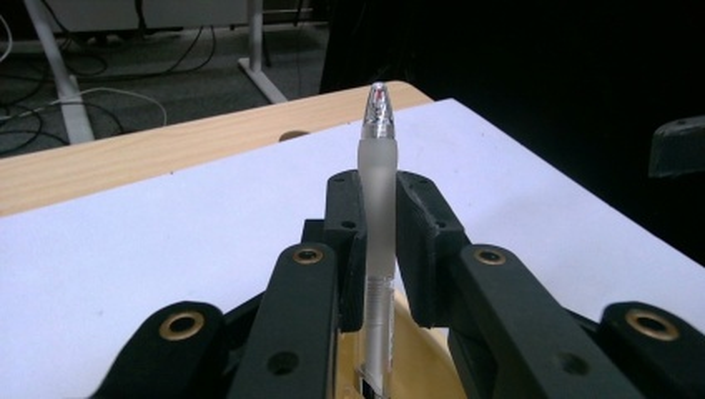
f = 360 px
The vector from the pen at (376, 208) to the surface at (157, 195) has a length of 26.9 centimeters.
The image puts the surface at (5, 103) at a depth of 128.0 centimeters.
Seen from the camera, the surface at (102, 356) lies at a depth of 21.2 centimeters.
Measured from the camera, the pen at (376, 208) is 9.5 centimeters away.
